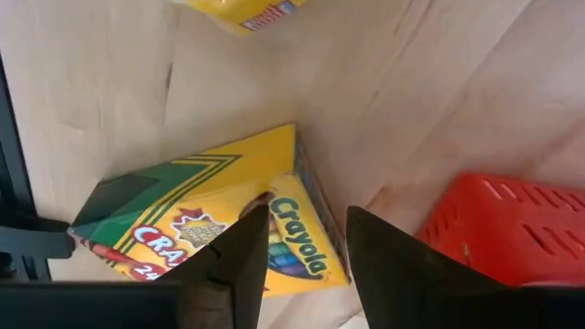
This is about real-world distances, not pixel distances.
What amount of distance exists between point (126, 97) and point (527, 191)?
154mm

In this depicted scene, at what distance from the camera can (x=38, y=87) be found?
113mm

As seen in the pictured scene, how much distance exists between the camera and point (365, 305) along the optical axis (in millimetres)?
90

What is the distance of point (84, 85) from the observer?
112 mm

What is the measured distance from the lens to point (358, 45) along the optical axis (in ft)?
0.325

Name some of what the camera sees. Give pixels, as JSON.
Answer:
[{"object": "crayon box", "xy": [216, 225]}]

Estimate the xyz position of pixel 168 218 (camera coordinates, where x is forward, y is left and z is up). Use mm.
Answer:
(116, 46, -20)

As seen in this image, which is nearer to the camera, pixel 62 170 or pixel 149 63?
pixel 149 63

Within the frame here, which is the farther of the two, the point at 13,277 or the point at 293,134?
the point at 13,277

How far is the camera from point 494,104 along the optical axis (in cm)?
11.0

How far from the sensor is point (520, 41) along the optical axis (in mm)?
97

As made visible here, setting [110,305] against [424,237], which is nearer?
[110,305]

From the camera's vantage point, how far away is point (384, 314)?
0.077 metres

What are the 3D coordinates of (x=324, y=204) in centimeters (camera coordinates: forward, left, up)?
(13.3, -1.3, -1.6)

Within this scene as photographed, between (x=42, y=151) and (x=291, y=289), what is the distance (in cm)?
12.4

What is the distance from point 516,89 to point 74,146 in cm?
16.7

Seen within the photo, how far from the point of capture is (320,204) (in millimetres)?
125

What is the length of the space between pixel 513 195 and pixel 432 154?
1.23 inches
